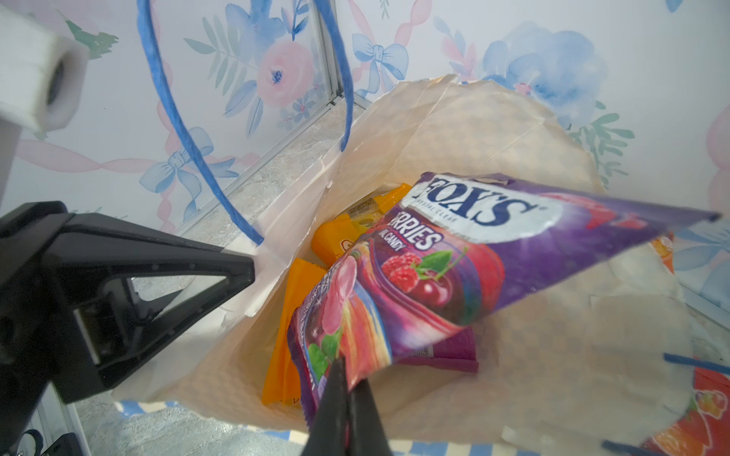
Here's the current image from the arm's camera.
The camera sees the point at (x=74, y=183) at a depth of 0.375 meters.
The z-distance from the camera to the point at (x=453, y=133) is 0.225 meters.
The straight-line distance between the point at (x=584, y=72) and the point at (x=453, y=133) is 0.232 meters.
The point at (x=584, y=72) appears at a camera distance of 0.308 meters.
In camera coordinates, the point at (x=301, y=69) has a depth of 0.573 meters.
The range from the camera to the point at (x=476, y=238) is 0.092 meters.
As the crow flies, the point at (x=476, y=238) to the point at (x=375, y=37) is 0.533 meters.
